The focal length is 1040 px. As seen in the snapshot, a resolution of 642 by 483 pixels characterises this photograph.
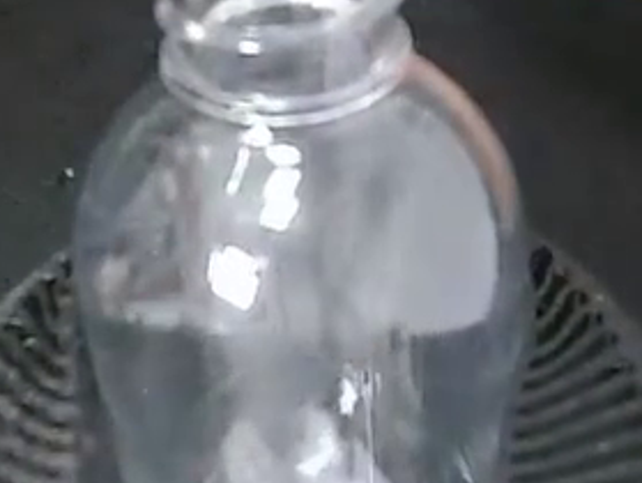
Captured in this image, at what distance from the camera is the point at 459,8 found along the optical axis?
7.58 inches

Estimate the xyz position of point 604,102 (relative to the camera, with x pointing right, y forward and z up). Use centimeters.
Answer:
(5.3, 19.6, 2.6)

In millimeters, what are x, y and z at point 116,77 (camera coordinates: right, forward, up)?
(-37, 188, 30)

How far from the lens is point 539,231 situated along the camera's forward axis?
7.76 inches

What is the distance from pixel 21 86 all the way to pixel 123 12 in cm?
2.2

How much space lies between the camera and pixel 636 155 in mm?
197

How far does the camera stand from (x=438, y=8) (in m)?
0.19

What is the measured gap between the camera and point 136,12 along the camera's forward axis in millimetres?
188

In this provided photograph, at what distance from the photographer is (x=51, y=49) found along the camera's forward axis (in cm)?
18.7

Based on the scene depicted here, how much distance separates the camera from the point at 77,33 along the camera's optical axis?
18.7cm

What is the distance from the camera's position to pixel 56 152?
18.8 centimetres

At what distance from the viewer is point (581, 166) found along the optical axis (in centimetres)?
19.6

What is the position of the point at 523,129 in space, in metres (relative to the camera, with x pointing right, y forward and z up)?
(0.038, 0.195, 0.021)
